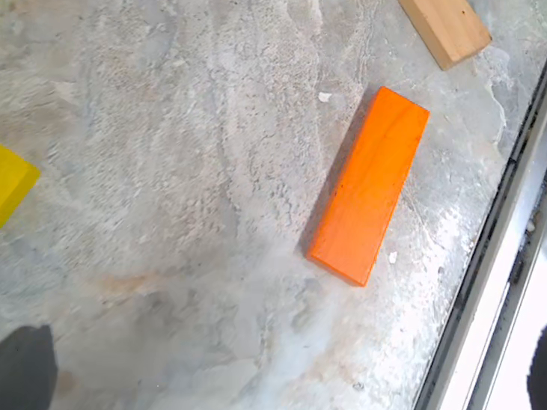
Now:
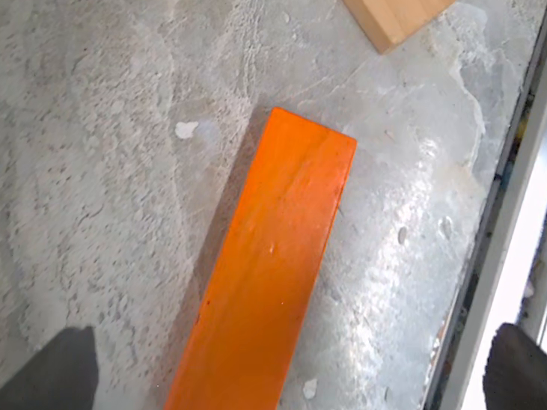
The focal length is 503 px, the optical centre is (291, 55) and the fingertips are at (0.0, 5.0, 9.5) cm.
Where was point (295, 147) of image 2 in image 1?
[394, 109]
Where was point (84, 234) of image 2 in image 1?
[264, 146]
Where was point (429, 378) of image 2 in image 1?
[466, 265]
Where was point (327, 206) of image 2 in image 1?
[411, 146]
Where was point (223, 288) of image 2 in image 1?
[350, 181]
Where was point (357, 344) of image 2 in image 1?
[422, 236]
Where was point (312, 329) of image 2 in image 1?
[395, 223]
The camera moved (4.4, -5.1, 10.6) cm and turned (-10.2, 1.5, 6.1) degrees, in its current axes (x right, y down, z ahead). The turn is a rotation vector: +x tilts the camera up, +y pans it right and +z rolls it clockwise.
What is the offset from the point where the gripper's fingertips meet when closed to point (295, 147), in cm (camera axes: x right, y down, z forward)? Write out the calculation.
In image 1: (394, 109)
Lens distortion: small
Without the rotation = (394, 109) rotated by (10.2, -1.5, -6.1) degrees = (381, 9)
Disparity in y = 9 − 147 = -138 px
Pixels from centre = 9 − 55 = -46 px
Depth = (focal length × move down − pixels from centre × move ahead) / disparity = (503 × (-5.1) − (-46) × 10.6) / (-138) = (-2565.3 − (-487.6)) / (-138) = -2077.7 / (-138) = 15.1 cm
Right of the camera ≈ 0.1 cm
Down from the camera ≈ 2.6 cm
From the fingertips = (right, down, depth) − fingertips = (0.1, 2.6, 15.1) − (0.0, 5.0, 9.5) = (0.1, -2.4, 5.6) cm
Is that point where the fingertips would close? no
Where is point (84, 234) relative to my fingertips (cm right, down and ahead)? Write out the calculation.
In image 1: (264, 146)
Lens distortion: small
Without the rotation = (264, 146) rotated by (10.2, -1.5, -6.1) degrees = (256, 59)
Disparity in y = 59 − 234 = -175 px
Pixels from centre = 59 − 55 = 4 px
Depth = (focal length × move down − pixels from centre × move ahead) / disparity = (503 × (-5.1) − 4 × 10.6) / (-175) = (-2565.3 − 42.4) / (-175) = -2607.7 / (-175) = 14.9 cm
Right of the camera ≈ -6.1 cm
Down from the camera ≈ 4.9 cm
From the fingertips = (right, down, depth) − fingertips = (-6.1, 4.9, 14.9) − (0.0, 5.0, 9.5) = (-6.1, -0.1, 5.4) cm
Is that point where the fingertips would close? no
